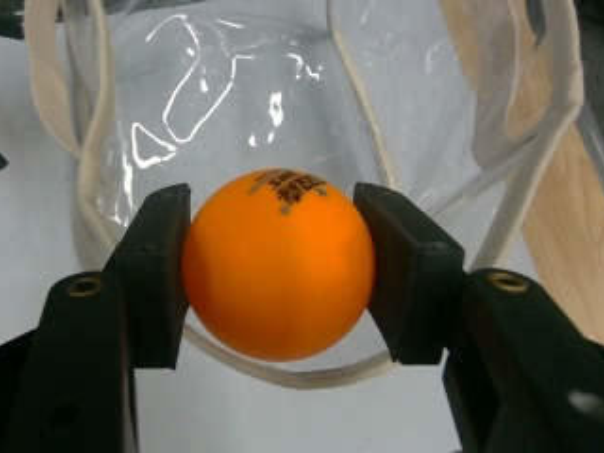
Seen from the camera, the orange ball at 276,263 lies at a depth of 0.081 metres.
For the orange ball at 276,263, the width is 0.042 metres.
